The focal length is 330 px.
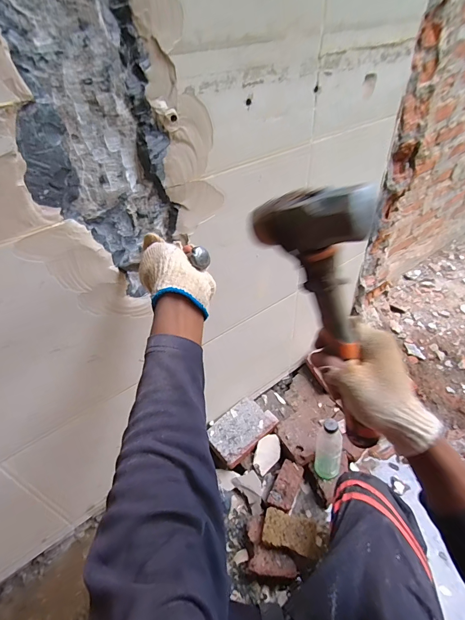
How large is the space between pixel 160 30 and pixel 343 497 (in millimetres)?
756

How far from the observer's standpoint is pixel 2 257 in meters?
0.380

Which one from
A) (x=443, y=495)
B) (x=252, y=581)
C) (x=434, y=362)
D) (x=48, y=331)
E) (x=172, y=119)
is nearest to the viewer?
(x=443, y=495)

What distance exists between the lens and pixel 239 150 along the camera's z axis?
0.498 m

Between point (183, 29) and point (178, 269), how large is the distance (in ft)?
0.884

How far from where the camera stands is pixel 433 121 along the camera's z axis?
95.8cm

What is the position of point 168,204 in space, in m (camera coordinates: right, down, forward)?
(-0.093, -0.153, 0.484)

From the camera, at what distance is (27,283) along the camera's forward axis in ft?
1.358

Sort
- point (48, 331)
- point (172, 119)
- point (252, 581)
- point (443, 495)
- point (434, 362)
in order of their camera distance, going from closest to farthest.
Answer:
point (443, 495) < point (172, 119) < point (48, 331) < point (252, 581) < point (434, 362)

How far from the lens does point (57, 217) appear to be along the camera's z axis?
0.397m

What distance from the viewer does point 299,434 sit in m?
0.818

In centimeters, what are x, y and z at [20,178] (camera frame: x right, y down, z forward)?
(-22.5, -13.9, 35.2)

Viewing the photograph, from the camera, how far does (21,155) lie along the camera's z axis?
1.137 feet

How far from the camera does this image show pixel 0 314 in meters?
0.415

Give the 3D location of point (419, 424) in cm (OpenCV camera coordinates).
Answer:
(16.9, 10.4, 30.0)

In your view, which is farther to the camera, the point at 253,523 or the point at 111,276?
the point at 253,523

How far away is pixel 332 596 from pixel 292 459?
1.026 ft

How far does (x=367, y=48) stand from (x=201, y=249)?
0.464m

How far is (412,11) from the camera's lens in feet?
1.793

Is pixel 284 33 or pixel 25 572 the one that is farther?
pixel 25 572

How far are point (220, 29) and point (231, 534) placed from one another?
911 millimetres

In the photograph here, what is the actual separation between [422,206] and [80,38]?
1177 mm

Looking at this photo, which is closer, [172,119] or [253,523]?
[172,119]
